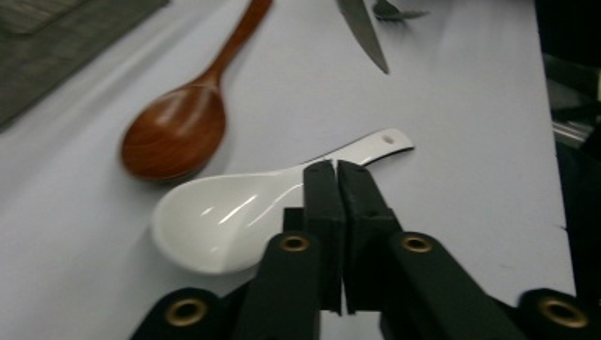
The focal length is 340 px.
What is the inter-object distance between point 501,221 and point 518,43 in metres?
0.177

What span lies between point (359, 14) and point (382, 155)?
143mm

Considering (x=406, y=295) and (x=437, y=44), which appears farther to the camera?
(x=437, y=44)

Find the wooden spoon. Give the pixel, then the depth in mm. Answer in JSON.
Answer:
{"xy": [183, 121], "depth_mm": 159}

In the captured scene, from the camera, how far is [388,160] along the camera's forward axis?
0.181m

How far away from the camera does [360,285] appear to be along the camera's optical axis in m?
0.077

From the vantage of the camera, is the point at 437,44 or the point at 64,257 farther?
the point at 437,44

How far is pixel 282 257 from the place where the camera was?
6.6 centimetres

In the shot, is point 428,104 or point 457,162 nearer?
point 457,162

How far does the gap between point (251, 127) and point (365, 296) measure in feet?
0.404

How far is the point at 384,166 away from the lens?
17.7 cm

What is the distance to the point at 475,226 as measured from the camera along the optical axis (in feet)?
0.536

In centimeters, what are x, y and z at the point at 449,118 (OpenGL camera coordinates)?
(9.1, 3.1, -20.5)

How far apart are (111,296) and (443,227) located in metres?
0.144

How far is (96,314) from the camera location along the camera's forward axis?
0.123 meters

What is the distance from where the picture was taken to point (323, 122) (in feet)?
0.623

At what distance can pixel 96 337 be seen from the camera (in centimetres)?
11.9

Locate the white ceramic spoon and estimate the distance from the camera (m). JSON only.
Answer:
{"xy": [230, 215], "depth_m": 0.134}

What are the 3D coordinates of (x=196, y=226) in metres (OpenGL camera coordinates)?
(-0.038, -0.021, -0.125)
